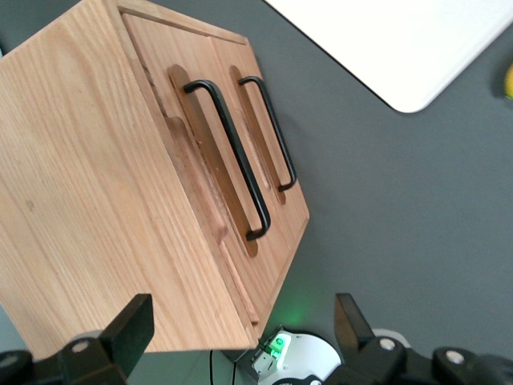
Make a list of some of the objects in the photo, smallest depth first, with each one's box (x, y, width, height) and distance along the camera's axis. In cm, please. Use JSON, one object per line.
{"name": "wooden drawer cabinet", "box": [0, 0, 309, 358], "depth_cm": 26.1}
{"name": "white rectangular board", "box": [265, 0, 248, 113], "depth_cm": 45.8}

